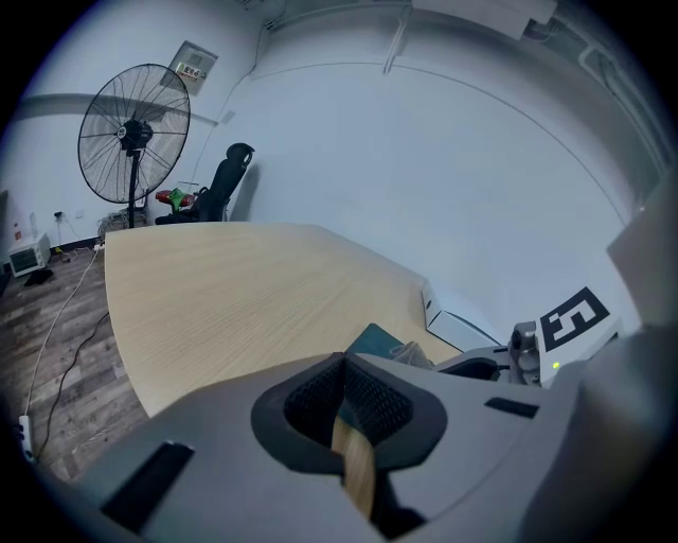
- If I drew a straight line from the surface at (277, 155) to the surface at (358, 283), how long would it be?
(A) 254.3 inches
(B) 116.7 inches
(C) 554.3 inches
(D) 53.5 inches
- D
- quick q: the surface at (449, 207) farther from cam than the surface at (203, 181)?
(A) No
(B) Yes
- A
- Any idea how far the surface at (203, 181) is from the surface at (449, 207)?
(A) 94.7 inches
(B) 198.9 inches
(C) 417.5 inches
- A
